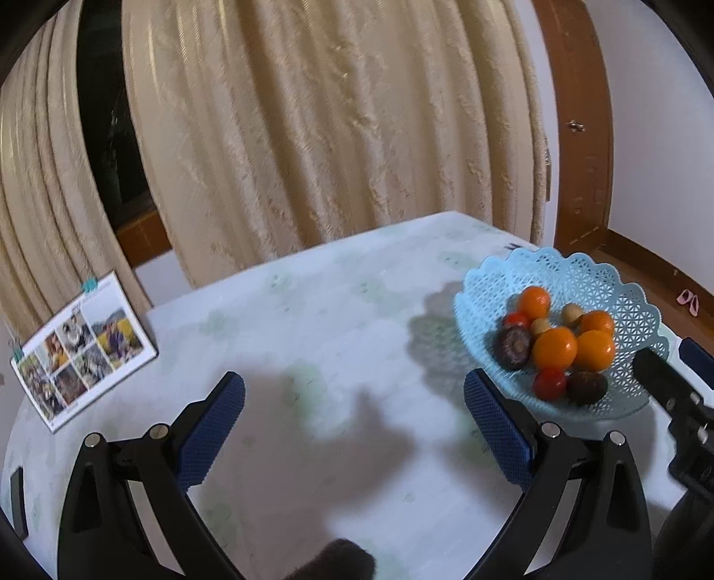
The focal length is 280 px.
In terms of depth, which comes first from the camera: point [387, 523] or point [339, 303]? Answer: point [387, 523]
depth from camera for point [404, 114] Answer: 63.0 cm
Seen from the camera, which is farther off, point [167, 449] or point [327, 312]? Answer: point [327, 312]
